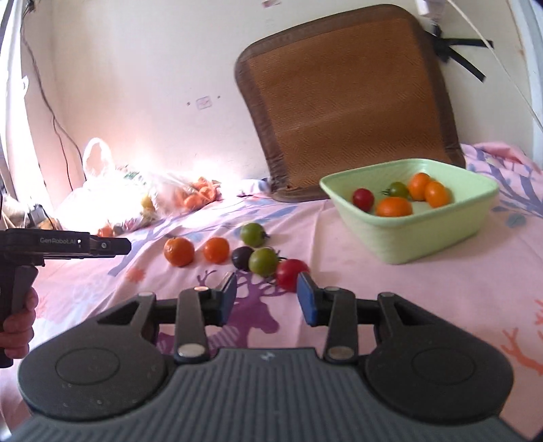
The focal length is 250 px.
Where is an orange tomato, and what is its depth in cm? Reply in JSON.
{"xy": [178, 249], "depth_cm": 28.5}
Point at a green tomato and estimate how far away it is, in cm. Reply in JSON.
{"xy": [264, 260], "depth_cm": 23.1}
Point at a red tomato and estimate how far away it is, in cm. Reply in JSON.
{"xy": [287, 272], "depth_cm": 20.3}
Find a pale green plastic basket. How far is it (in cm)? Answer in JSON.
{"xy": [402, 240], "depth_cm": 18.1}
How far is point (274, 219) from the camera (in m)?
0.362
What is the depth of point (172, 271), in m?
0.285
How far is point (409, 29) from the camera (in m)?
0.303
